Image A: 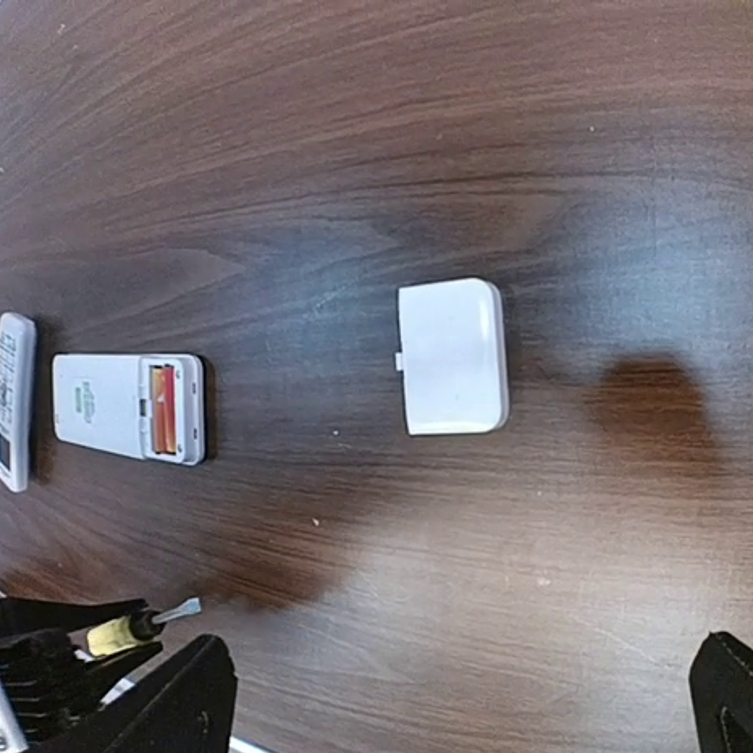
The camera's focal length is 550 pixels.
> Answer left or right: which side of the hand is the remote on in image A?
Left
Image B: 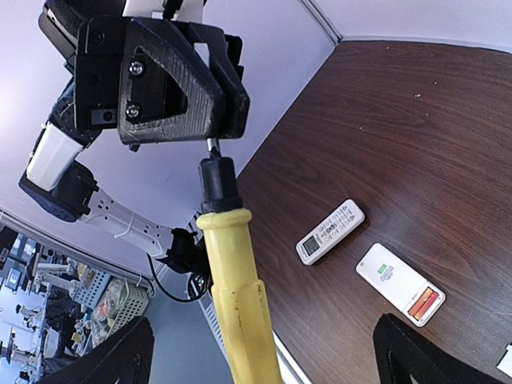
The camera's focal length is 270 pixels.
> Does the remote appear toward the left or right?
Right
